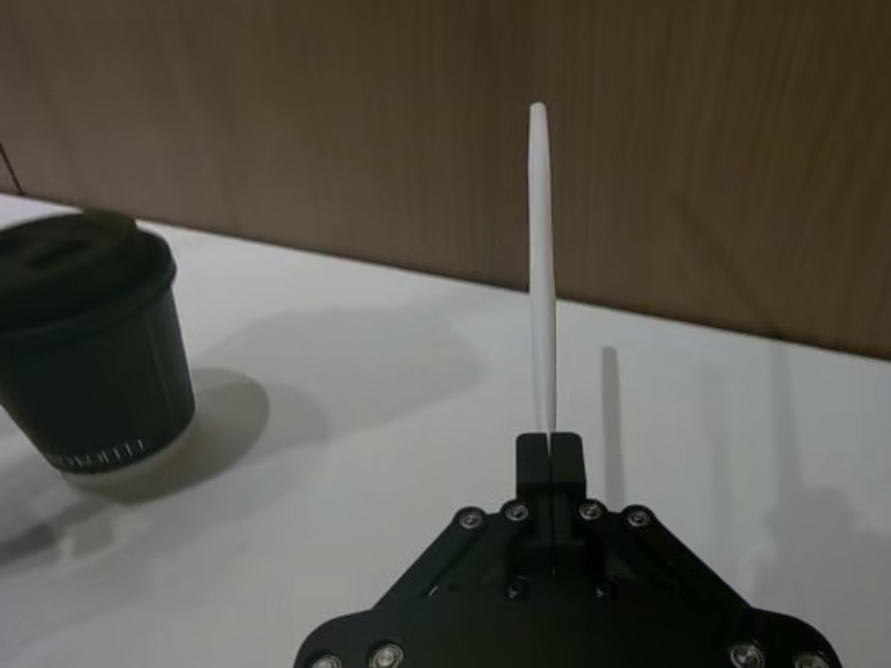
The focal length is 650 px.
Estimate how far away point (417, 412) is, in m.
0.337
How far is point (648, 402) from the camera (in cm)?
34.2
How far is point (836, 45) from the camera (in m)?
0.292
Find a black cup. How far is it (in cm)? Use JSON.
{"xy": [82, 358], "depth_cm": 25.1}
